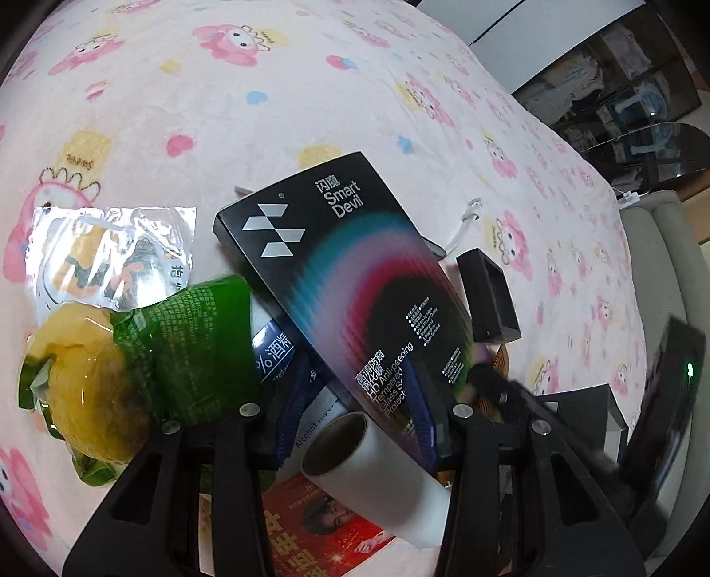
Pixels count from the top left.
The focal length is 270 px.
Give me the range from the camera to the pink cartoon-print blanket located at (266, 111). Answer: 6.4in
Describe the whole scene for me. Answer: A pile of mixed items, including boxes, shiny packets and a white roll, lies on a pale bedspread with pink cartoon characters. Dark gripper parts reach in from the bottom and right edges. A cabinet with dark see-through doors stands in the background at the upper right.
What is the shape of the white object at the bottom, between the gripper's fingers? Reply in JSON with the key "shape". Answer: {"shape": "cylinder"}
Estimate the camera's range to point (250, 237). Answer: 4.4in
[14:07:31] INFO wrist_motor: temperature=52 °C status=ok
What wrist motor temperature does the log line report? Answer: The log line reports a wrist motor temperature of 52 °C.
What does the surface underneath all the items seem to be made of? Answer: It seems to be made of soft fabric.
